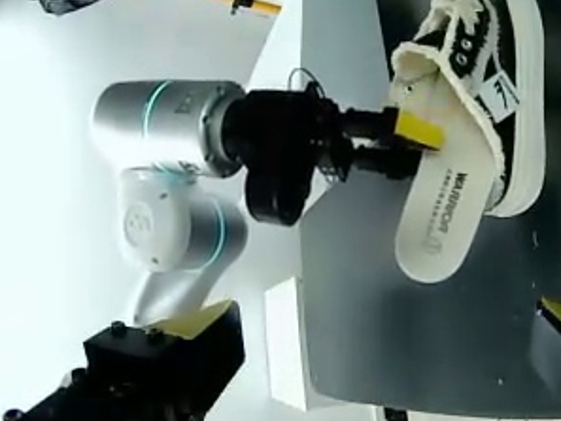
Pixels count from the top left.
For the log: distance between the surface at [199, 112] and the surface at [437, 174]? Reply in plain English. -> The segment joining the surface at [199, 112] and the surface at [437, 174] has a length of 0.22 meters.
Compute the depth of the surface at [127, 67] in camera coordinates. Reply in plain English. -> The camera is separated from the surface at [127, 67] by 1.71 meters.
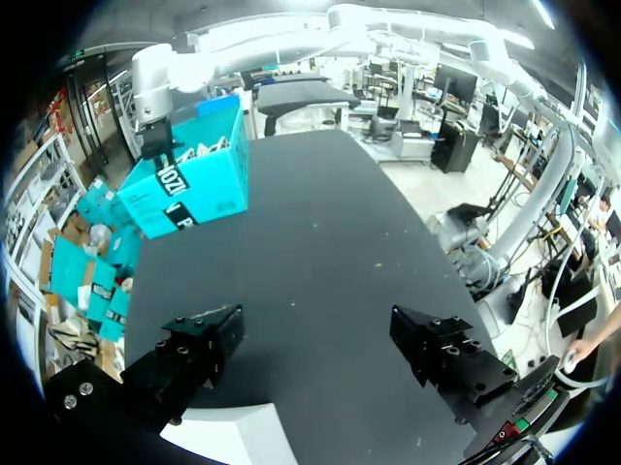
For the log: distance between the surface at [267, 277] and the surface at [277, 400]? Reply in plain English. -> The segment joining the surface at [267, 277] and the surface at [277, 400] has a length of 0.20 meters.
Compute the depth of the surface at [352, 235] in camera coordinates. Reply in plain English. -> The camera is separated from the surface at [352, 235] by 0.39 meters.
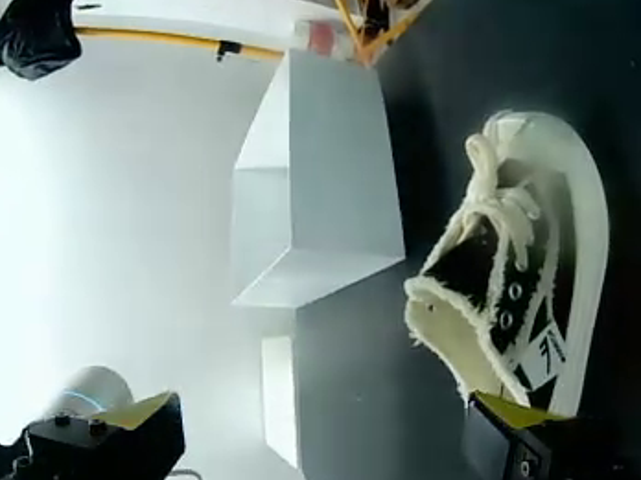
For the log: distance between the surface at [23, 179] and the surface at [573, 337]? Reply in plain English. -> The segment joining the surface at [23, 179] and the surface at [573, 337] has a length of 1.87 meters.
Compute the depth of the surface at [37, 273] in camera coordinates. Reply in plain English. -> The camera is separated from the surface at [37, 273] by 1.29 meters.
